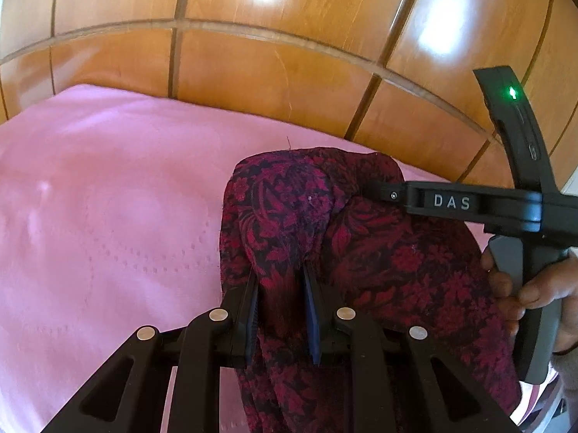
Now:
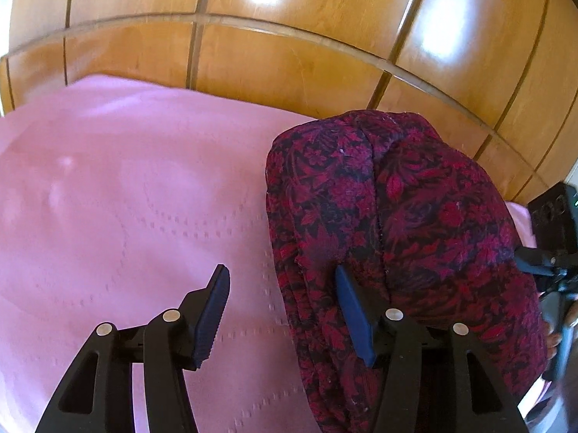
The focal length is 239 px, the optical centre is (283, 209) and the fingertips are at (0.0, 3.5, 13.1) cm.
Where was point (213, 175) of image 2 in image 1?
[177, 204]
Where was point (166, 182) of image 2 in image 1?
[132, 211]
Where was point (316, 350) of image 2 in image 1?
[260, 400]
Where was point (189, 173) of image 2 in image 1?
[154, 201]
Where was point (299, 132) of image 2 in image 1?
[268, 161]
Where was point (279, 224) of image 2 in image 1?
[228, 267]
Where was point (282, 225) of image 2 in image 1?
[231, 268]
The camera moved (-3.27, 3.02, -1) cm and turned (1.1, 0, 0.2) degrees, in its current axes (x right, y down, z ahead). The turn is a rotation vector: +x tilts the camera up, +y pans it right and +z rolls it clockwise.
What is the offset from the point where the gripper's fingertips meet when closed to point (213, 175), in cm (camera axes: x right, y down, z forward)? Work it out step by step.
Same point in image 1: (177, 204)
Lens distortion: too large to triangulate
Estimated depth ≈ 21.9 cm
Right of the camera ≈ -6.7 cm
Down from the camera ≈ -3.2 cm
From the fingertips = (right, down, depth) - fingertips = (-6.7, -3.2, 21.9) - (0.0, 3.5, 13.1) = (-6.7, -6.7, 8.8) cm
Between the fingers? no
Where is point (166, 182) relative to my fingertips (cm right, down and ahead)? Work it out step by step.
Same point in image 1: (132, 211)
Lens distortion: too large to triangulate
Estimated depth ≈ 19.7 cm
Right of the camera ≈ -10.7 cm
Down from the camera ≈ -2.4 cm
From the fingertips = (right, down, depth) - fingertips = (-10.7, -2.4, 19.7) - (0.0, 3.5, 13.1) = (-10.7, -5.9, 6.6) cm
Between the fingers? no
